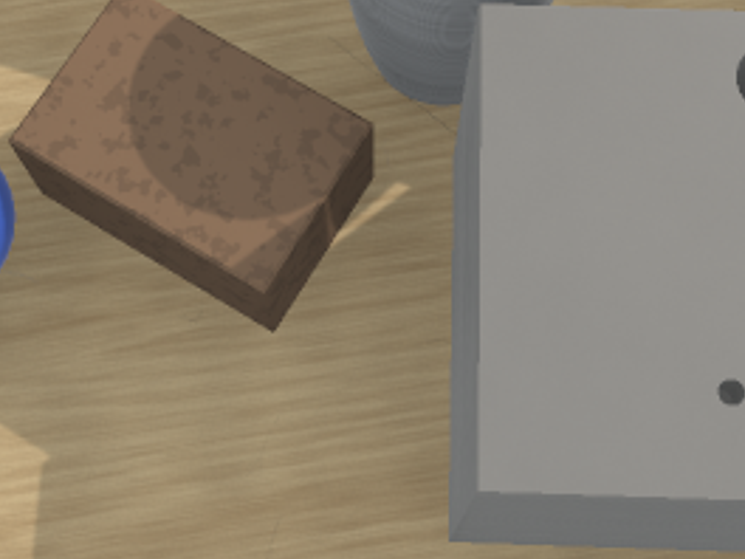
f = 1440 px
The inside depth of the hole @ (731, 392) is 8 millimeters.
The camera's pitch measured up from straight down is 16 deg.
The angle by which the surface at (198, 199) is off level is 0 deg.
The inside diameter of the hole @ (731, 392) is 4 millimeters.
